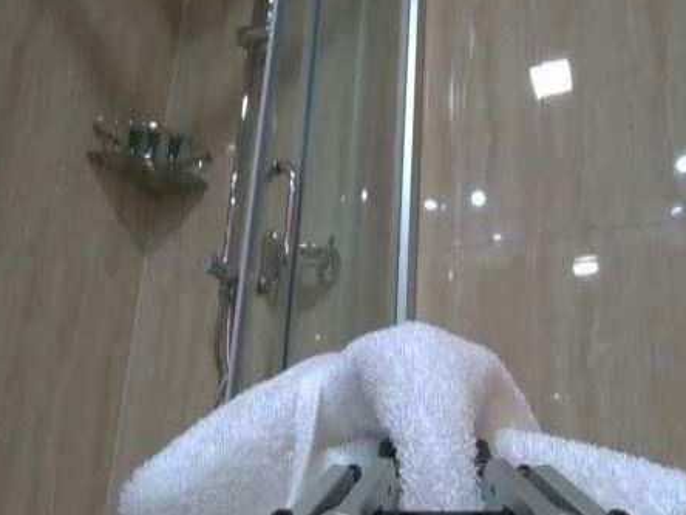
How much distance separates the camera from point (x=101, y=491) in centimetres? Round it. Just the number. 148
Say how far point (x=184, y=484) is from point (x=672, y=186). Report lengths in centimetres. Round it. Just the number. 106
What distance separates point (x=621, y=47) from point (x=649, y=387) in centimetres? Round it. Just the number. 58
